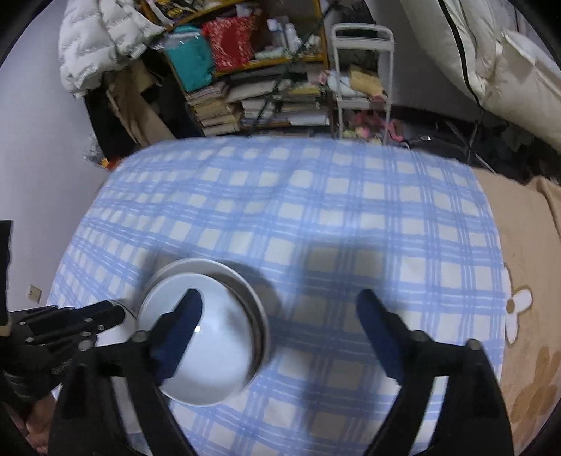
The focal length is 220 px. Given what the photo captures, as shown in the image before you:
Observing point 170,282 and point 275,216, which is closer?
point 170,282

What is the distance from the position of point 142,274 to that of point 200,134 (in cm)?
102.9

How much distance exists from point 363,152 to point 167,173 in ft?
1.19

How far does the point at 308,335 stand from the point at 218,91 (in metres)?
1.01

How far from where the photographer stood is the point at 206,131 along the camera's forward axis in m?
1.03

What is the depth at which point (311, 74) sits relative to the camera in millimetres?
770

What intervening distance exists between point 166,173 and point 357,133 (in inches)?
30.06

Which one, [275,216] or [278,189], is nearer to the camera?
[275,216]

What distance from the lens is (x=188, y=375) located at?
0.474 ft

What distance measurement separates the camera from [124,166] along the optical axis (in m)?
0.49

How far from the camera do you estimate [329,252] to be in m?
0.23

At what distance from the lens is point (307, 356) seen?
18.2 cm

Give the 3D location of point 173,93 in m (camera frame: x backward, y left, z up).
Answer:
(-0.892, 0.564, 0.720)

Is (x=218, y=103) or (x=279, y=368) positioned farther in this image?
(x=218, y=103)

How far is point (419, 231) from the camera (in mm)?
217

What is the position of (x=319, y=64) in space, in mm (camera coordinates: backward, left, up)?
(-707, -163, 678)

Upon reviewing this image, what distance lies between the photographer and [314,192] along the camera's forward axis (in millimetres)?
281
